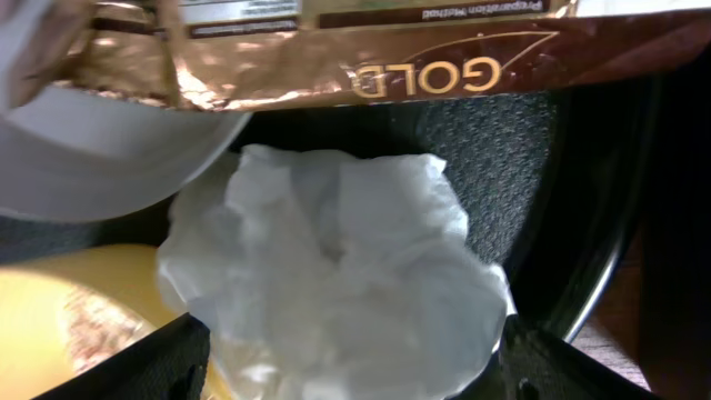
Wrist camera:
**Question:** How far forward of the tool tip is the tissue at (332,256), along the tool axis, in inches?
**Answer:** 0.3 inches.

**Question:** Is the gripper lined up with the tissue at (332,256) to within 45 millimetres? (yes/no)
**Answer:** Yes.

